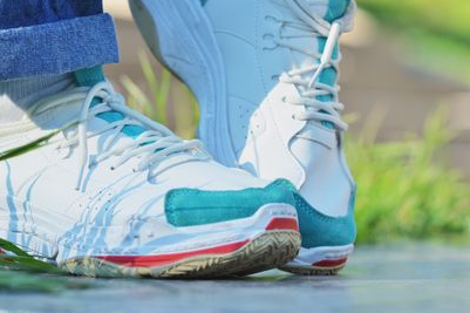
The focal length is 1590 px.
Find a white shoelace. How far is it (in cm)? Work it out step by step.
Position in the image: (125, 150)
Edge pixels: (41, 108), (208, 157)
Size in the image = √((208 − 41)² + (157 − 108)²) = 174 px
True size ≈ 14.2 cm
Distance from the camera = focal length × true size / size in the image = 1590 × 14.2 / 174 = 129.8 cm
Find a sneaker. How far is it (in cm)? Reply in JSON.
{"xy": [120, 194], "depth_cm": 126.0}
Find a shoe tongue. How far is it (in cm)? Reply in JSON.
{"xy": [335, 13], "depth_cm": 139.4}
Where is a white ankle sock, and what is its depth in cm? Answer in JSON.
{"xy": [14, 96], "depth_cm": 133.5}
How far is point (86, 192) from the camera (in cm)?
128.1
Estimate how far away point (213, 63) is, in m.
1.447
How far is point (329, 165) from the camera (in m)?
1.384
